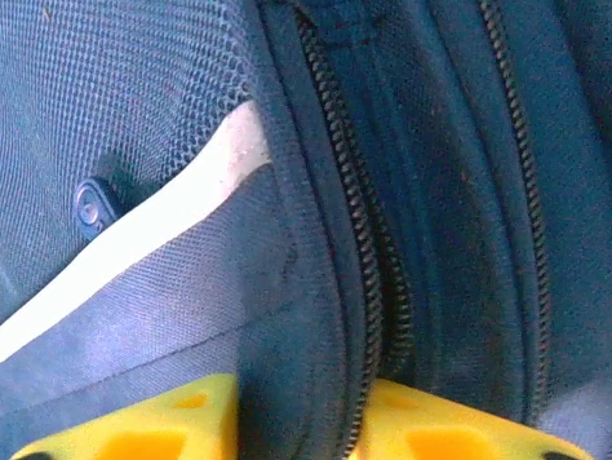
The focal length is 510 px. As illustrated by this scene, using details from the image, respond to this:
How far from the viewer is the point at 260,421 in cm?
8.8

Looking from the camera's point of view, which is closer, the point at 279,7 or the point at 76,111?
the point at 279,7

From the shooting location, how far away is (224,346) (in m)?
0.09

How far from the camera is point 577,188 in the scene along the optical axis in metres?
0.10

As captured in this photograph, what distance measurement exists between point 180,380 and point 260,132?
0.06 metres

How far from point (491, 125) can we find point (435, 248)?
0.077ft

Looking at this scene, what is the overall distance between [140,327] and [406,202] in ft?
0.21

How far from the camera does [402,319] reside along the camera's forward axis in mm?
88

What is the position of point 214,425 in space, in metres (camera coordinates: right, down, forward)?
(-0.013, 0.028, 0.072)

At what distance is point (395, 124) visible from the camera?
8.8 cm

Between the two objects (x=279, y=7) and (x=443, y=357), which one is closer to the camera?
(x=279, y=7)

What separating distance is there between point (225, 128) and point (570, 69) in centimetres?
6.6

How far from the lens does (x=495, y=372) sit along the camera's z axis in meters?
0.10

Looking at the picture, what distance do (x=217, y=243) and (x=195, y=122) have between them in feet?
0.07

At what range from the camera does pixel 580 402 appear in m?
0.11

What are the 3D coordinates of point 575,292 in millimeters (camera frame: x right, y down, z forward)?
(54, 12, 103)

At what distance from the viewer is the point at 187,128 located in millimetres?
87

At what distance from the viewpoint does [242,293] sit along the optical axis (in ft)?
0.28

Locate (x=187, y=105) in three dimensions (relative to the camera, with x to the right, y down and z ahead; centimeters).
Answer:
(-2.0, -2.1, 8.6)

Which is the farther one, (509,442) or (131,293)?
(131,293)
